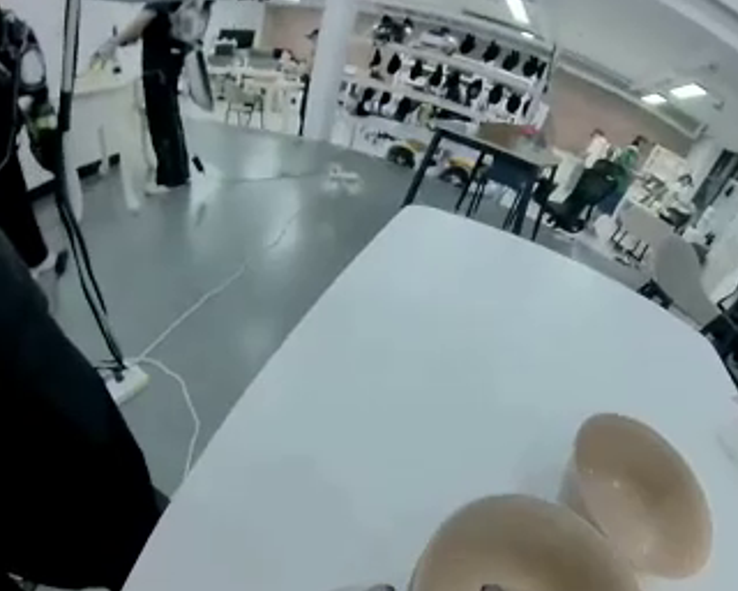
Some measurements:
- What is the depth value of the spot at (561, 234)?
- 153.1 in.
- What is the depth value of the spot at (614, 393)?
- 11.7 in.
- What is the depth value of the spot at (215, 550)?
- 5.9 in.
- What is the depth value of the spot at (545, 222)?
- 148.0 in.
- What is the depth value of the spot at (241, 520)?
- 6.5 in.
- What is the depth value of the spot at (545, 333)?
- 14.1 in.
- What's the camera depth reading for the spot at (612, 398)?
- 11.5 in.
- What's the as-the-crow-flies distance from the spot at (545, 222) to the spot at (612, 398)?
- 156.5 in.
